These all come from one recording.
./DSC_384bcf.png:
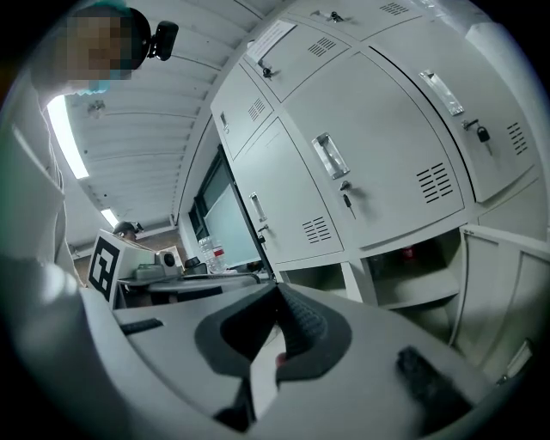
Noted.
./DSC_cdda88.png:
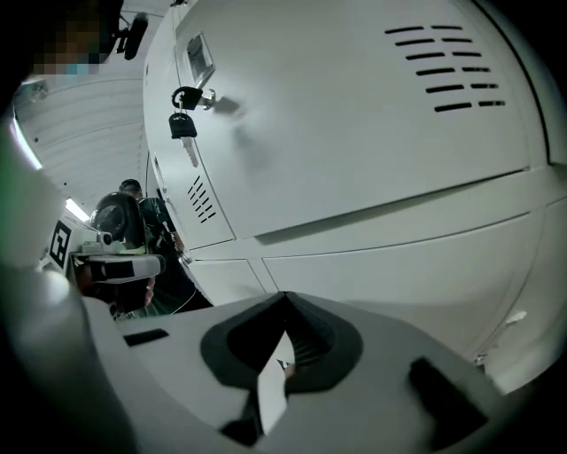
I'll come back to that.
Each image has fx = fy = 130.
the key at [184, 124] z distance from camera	8cm
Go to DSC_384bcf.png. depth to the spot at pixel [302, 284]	52cm
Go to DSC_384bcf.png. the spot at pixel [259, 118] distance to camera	37cm
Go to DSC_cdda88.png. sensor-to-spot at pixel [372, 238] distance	9cm
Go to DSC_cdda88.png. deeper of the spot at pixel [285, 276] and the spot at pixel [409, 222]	the spot at pixel [285, 276]
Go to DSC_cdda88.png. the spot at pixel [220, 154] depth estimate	11cm
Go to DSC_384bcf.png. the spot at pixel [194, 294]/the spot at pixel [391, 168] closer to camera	the spot at pixel [194, 294]
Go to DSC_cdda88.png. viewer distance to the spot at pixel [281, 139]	8cm
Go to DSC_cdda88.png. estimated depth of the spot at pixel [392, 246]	8cm
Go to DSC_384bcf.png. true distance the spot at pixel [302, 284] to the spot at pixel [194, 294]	51cm
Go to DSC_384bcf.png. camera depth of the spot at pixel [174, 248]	349cm
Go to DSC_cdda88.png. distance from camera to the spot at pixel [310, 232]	11cm
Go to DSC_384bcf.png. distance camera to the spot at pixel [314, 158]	30cm
